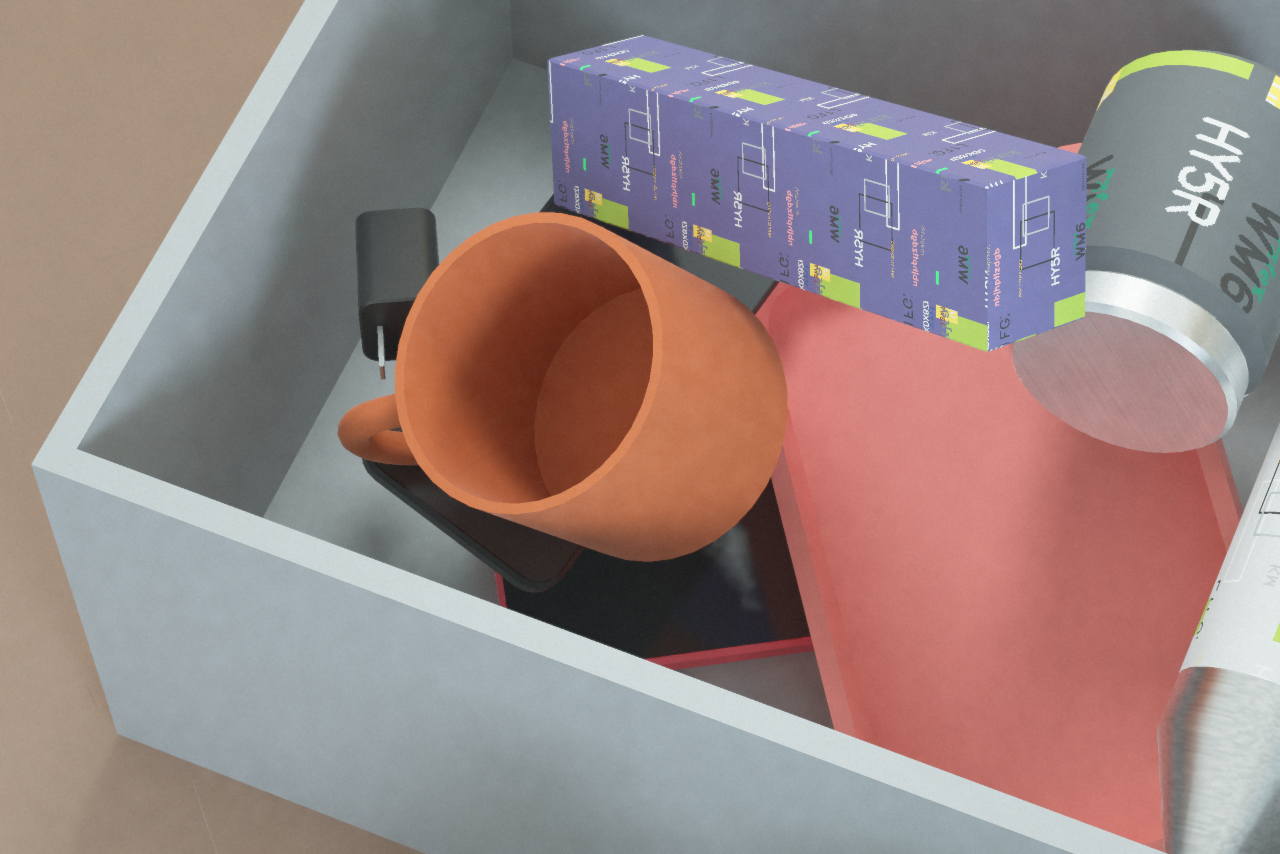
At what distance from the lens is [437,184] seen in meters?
1.181

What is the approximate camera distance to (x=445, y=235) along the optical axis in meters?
1.178

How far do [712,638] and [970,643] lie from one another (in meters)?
0.084

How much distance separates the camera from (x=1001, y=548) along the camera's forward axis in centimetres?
106.4

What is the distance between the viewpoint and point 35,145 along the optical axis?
1202mm

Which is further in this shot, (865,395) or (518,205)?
(518,205)

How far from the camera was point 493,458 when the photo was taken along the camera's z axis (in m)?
1.002

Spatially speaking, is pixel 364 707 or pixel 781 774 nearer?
pixel 781 774

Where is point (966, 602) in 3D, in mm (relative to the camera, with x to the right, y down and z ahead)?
(102, 55, 1064)

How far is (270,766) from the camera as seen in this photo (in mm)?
1054

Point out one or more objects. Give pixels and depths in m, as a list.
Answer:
- charger [391, 274]: 1.026 m
- jar [1171, 257]: 0.959 m

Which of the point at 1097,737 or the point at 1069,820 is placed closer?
the point at 1069,820

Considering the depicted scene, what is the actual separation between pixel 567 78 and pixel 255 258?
0.356 ft

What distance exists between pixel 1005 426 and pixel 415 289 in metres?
0.194

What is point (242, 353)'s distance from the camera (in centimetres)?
104.6

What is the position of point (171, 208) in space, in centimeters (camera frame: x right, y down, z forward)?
(-16.3, -7.6, 118.8)

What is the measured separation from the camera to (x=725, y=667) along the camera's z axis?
109.1 centimetres

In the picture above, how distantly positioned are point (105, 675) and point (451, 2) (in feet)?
0.827
